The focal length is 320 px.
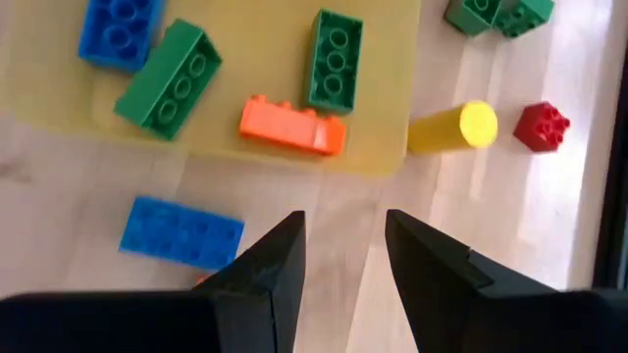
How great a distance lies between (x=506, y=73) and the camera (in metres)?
0.284

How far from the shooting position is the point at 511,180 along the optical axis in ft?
0.925

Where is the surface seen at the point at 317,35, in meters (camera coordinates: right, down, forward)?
(0.003, -0.092, 0.205)

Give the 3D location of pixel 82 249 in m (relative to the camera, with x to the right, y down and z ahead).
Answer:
(-0.138, 0.043, 0.188)

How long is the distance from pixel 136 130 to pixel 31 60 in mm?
67

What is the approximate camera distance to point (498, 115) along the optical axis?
280 millimetres

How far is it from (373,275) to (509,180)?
0.153m

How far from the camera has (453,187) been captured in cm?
26.4

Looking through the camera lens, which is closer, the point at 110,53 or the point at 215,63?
the point at 110,53

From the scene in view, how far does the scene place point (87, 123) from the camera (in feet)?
0.623

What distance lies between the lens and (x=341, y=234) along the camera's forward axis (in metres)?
0.235

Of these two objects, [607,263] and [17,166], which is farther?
[607,263]

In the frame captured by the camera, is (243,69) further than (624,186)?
No

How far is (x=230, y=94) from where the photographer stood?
0.701ft

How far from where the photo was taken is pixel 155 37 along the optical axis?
19.5 cm

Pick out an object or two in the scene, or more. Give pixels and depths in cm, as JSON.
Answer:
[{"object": "small red brick", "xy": [540, 126], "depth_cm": 26.5}, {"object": "blue brick", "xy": [119, 32], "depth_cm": 17.7}, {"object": "yellow cylinder", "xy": [451, 128], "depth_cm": 20.3}, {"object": "blue bar", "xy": [182, 233], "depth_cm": 18.4}]

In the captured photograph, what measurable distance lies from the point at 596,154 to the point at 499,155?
0.121 meters

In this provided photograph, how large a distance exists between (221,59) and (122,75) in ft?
0.201
